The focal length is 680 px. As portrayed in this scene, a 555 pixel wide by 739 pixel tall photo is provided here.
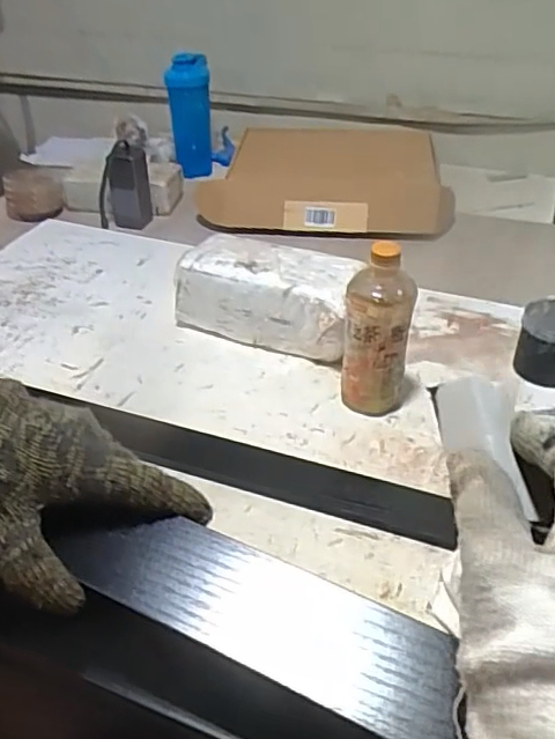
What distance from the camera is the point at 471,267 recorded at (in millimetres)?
1297

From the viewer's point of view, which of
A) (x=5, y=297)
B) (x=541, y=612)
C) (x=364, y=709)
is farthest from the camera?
(x=5, y=297)

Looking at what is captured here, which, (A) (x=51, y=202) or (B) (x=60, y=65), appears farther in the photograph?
(B) (x=60, y=65)

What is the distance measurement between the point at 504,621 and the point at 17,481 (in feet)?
0.75

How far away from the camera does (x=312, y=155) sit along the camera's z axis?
1308 millimetres

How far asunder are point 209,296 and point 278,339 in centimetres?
10.8

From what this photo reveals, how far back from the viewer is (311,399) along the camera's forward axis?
82.4cm

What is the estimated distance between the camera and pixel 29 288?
3.492 feet

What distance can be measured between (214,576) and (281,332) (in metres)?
0.56

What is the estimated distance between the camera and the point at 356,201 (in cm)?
118.8

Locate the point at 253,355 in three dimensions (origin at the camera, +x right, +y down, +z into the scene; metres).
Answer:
(-0.032, -0.018, 0.912)

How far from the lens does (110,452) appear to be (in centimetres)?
35.1

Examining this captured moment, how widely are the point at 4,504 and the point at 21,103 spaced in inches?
78.11

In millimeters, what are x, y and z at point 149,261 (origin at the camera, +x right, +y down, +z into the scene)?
(-216, -181, 1141)

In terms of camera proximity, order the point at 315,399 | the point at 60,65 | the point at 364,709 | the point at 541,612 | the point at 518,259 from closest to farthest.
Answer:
the point at 541,612, the point at 364,709, the point at 315,399, the point at 518,259, the point at 60,65

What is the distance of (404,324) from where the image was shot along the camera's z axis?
0.73m

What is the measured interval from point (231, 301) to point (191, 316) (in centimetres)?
8.1

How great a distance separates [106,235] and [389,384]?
26.77 inches

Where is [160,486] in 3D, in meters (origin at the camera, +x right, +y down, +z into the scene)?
(-0.062, 0.061, 0.353)

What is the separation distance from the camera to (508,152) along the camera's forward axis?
57.24 inches

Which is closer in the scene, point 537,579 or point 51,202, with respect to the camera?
point 537,579

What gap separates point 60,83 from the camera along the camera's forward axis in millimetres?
1908

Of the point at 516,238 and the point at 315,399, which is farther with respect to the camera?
the point at 516,238
